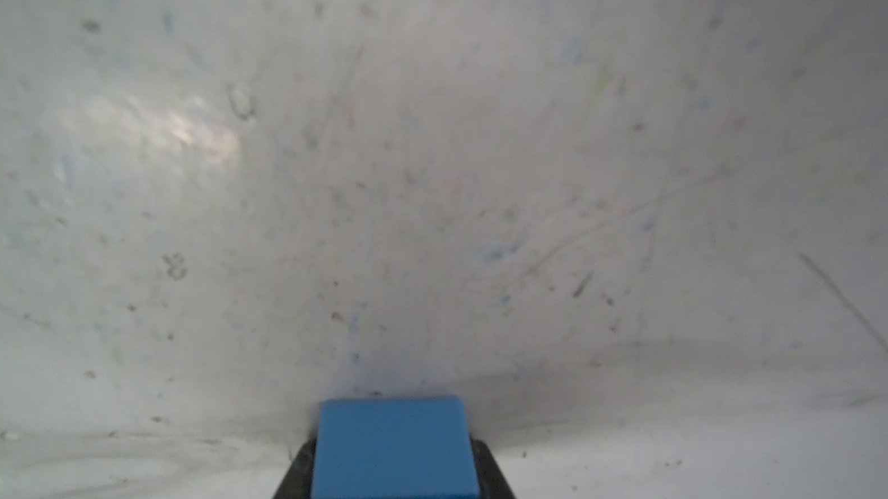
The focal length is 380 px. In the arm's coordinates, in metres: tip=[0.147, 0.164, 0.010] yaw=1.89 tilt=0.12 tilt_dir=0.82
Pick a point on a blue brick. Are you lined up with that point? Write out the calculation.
Blue brick: pixel (392, 458)
Going straight down, the gripper lands at: (398, 462)
Gap right in the picture ≈ -0.002 m
Gap up in the picture ≈ 0.020 m
Picture right, in the arm's axes = (cos(yaw), sin(yaw)) = (cos(1.89), sin(1.89)) = (-0.314, 0.949)
Picture up, in the arm's axes = (-sin(yaw), cos(yaw)) = (-0.949, -0.314)
Move = gap right × picture right + gap up × picture up = -0.002 × (-0.314, 0.949) + 0.020 × (-0.949, -0.314) = (-0.018, -0.008) m
Goal = tip + move = (0.147, 0.164) + (-0.018, -0.008) = (0.129, 0.156) m
Length of the move = √((-0.018)² + (-0.008)²) = 0.01970 m
Lined up (within 0.02 m)? 0.01970 < 0.02, so yes
